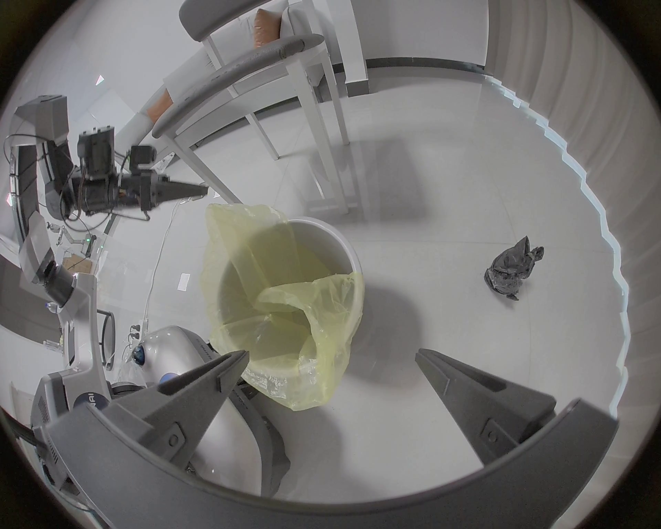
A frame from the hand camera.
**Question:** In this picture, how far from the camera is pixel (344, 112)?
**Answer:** It's 0.790 m away.

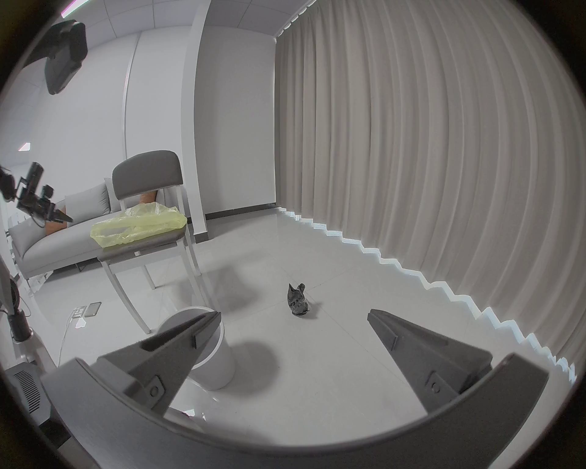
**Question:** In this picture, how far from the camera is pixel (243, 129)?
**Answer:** It's 1.923 m away.

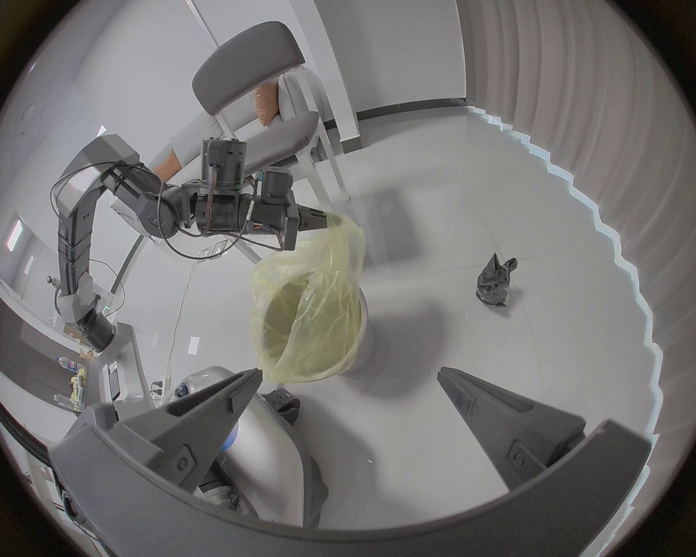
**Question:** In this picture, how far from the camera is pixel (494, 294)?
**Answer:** It's 0.388 m away.

